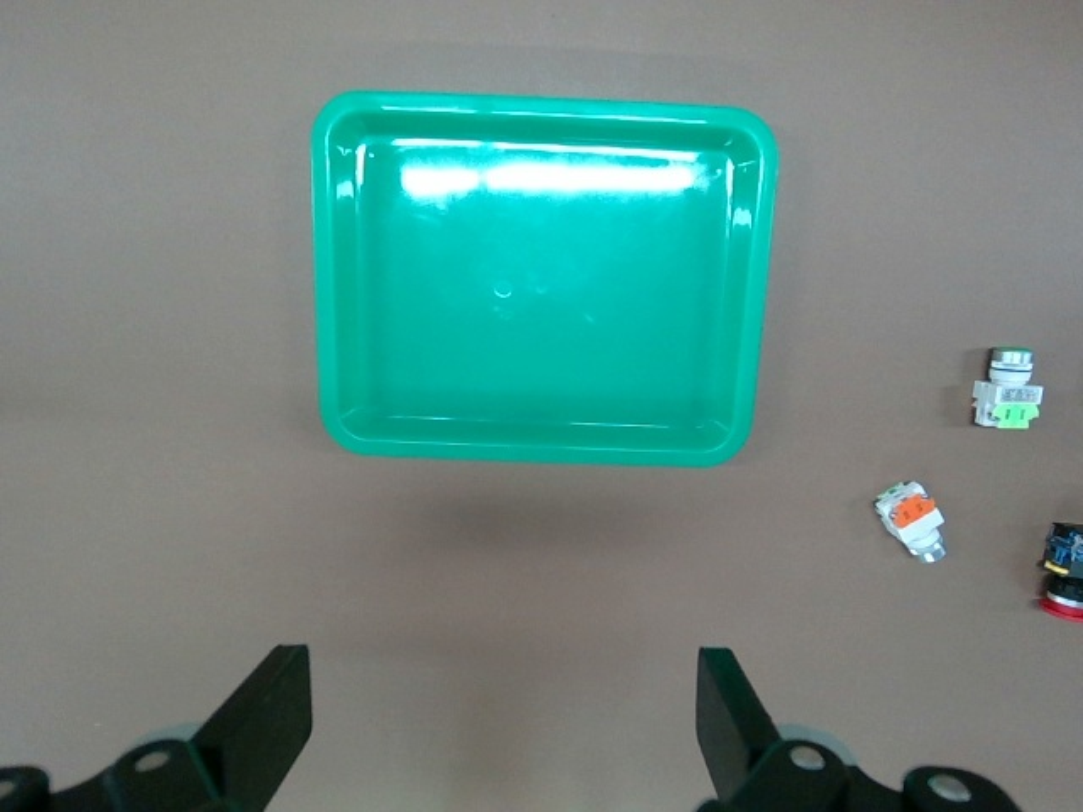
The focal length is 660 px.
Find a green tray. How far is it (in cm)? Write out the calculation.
Location: (544, 266)
Endpoints: (315, 270), (764, 289)
Size in pixels = sqrt((764 - 315)^2 + (289 - 270)^2) = 449 px
True size ≈ 33.0 cm
Distance = focal length * true size / size in pixels = 660 * 33.0 / 449 = 48.5 cm
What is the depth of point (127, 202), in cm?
49.1
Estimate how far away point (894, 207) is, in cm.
50.0
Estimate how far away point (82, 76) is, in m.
0.472
